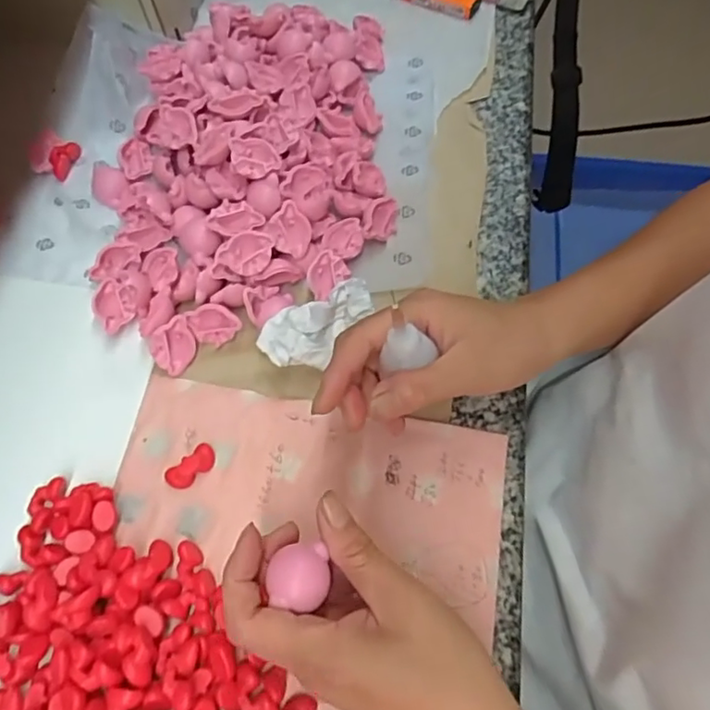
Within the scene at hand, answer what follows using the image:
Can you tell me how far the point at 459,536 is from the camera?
0.335 metres

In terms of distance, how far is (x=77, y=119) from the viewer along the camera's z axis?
1.474 feet

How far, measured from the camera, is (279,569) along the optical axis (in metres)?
0.265

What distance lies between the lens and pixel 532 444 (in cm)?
38.9

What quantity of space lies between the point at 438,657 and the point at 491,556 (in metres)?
0.092

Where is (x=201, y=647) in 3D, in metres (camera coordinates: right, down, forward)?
(-0.079, 0.149, 0.302)

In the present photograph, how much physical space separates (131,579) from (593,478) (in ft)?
0.843

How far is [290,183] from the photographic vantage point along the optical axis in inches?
15.34

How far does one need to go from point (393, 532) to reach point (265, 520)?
0.073 metres

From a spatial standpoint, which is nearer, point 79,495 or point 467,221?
point 79,495

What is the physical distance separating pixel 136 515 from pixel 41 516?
0.052 m

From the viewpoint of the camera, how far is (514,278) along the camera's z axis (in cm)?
40.0

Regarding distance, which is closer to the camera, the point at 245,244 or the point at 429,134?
the point at 245,244

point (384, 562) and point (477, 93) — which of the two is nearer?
point (384, 562)

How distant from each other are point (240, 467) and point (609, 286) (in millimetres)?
245

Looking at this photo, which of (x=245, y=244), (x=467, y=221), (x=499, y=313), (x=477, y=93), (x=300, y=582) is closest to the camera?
(x=300, y=582)

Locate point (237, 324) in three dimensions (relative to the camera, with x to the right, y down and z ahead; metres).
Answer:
(-0.077, -0.020, 0.375)

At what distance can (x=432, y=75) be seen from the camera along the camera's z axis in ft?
1.540

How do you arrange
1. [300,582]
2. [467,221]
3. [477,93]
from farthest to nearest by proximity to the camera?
[477,93] → [467,221] → [300,582]

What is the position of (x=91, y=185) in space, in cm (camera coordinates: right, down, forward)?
(-19.6, -12.7, 41.7)

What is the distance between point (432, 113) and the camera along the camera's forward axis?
45.8 cm

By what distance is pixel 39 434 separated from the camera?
0.385 metres

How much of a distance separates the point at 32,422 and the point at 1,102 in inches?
16.82
